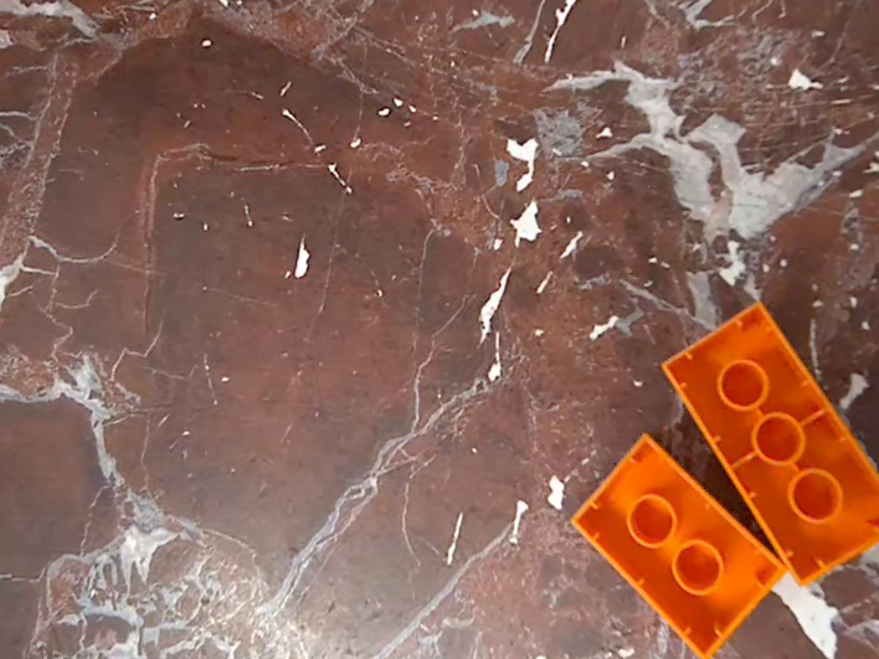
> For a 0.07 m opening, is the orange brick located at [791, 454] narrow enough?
yes
